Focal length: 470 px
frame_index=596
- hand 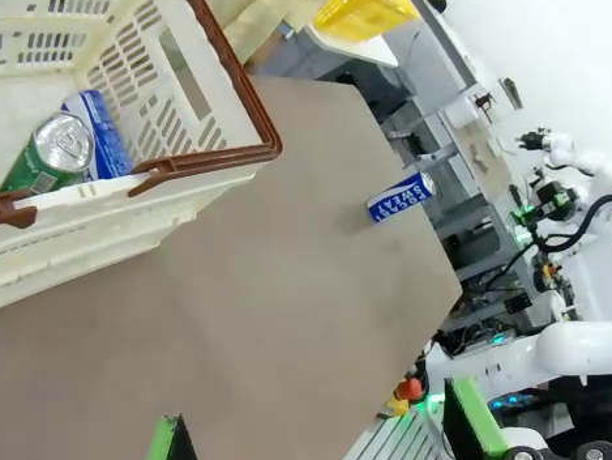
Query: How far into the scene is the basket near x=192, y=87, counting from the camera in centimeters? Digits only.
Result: 42.7
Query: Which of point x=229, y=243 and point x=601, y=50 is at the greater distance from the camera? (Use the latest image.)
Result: point x=601, y=50
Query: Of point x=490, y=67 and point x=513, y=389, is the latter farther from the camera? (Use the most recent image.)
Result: No.
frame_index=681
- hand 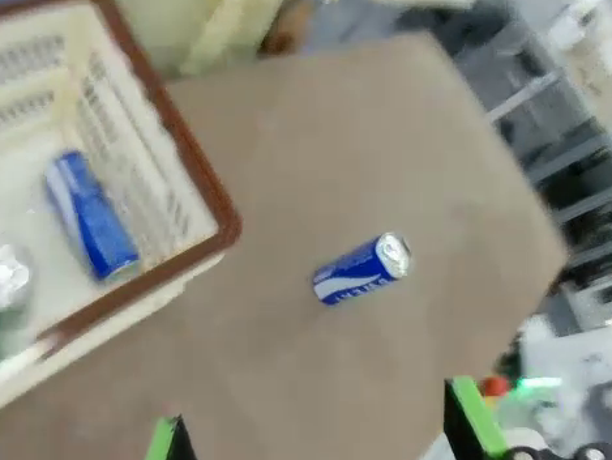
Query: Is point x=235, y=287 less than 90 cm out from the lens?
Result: Yes.
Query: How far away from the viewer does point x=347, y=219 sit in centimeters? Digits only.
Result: 65.7
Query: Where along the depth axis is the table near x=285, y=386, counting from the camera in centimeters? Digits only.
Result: 51.9
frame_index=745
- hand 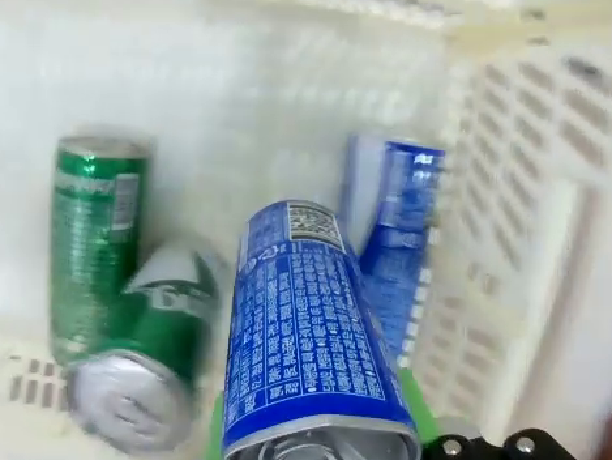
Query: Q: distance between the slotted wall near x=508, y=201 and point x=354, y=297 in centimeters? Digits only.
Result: 8.5
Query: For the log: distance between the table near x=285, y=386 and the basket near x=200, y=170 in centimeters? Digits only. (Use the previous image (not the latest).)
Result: 29.5
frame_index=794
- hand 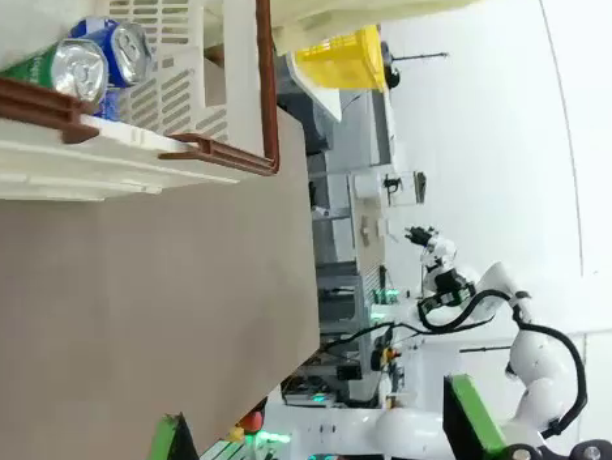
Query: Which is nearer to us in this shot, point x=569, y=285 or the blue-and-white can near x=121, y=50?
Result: blue-and-white can near x=121, y=50
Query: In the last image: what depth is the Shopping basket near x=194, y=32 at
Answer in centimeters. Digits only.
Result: 43.0
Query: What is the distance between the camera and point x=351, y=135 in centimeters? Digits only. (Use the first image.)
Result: 103.7
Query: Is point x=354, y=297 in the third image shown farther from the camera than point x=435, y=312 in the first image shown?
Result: No.
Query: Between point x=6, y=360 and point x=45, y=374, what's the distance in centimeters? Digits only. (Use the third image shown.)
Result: 3.4
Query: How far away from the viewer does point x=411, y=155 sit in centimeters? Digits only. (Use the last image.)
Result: 461.9
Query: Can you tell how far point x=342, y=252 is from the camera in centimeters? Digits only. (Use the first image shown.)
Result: 79.5
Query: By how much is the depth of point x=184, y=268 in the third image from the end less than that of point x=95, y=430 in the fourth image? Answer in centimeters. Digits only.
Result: 12.0
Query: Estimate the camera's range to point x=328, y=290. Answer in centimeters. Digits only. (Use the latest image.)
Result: 338.7
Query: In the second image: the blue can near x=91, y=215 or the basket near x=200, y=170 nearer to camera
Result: basket
